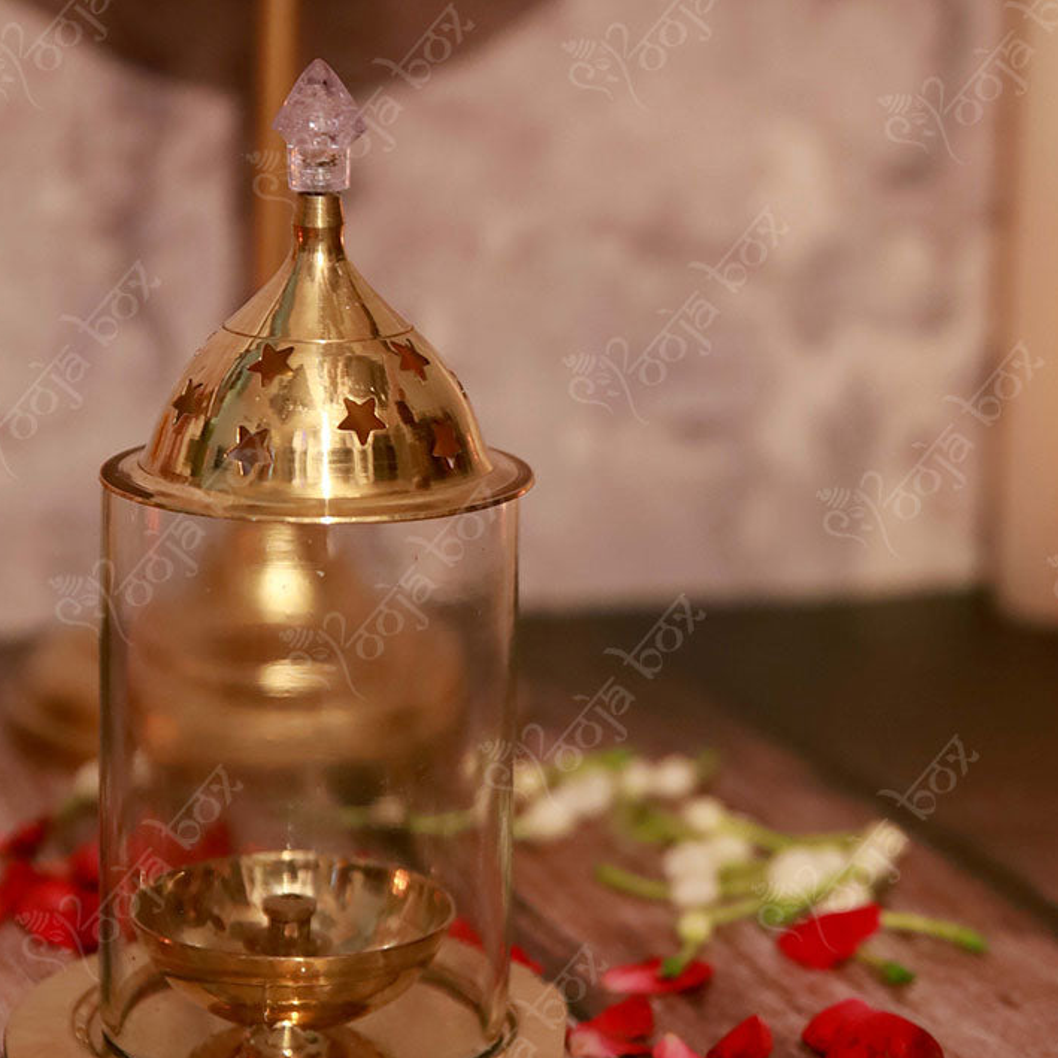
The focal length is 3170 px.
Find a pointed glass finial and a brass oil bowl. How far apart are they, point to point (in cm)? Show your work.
Pointed glass finial: at (320, 130), depth ≈ 47.6 cm
Brass oil bowl: at (291, 951), depth ≈ 50.2 cm
Offset in the image plane ≈ 12.6 cm
Depth offset = 50.2 - 47.6 = 2.6 cm
Straight-line distance = sqrt(offset in the image plane^2 + depth offset^2) = sqrt(12.6^2 + 2.6^2) = 12.9 cm
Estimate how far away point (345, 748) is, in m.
0.620
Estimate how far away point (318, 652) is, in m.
0.671
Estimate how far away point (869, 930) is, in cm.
56.2
